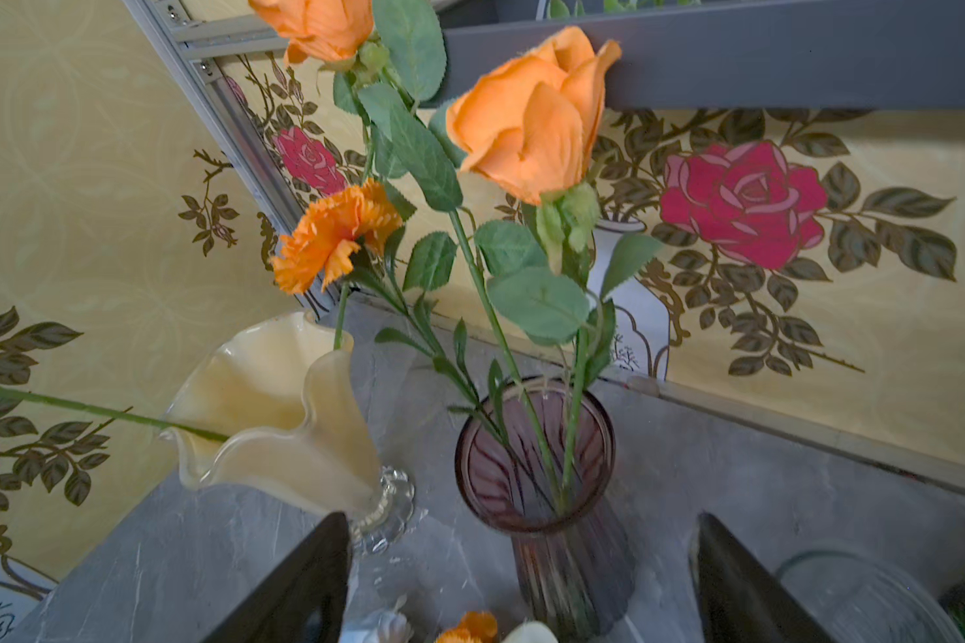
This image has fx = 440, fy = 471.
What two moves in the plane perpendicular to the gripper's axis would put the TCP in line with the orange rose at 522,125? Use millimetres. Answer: 2 mm right, 64 mm up
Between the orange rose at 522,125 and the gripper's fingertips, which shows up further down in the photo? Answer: the gripper's fingertips
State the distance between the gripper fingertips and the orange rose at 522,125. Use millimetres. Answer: 125 mm
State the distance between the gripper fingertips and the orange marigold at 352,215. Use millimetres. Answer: 175 mm
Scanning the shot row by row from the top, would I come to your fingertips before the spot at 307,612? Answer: yes
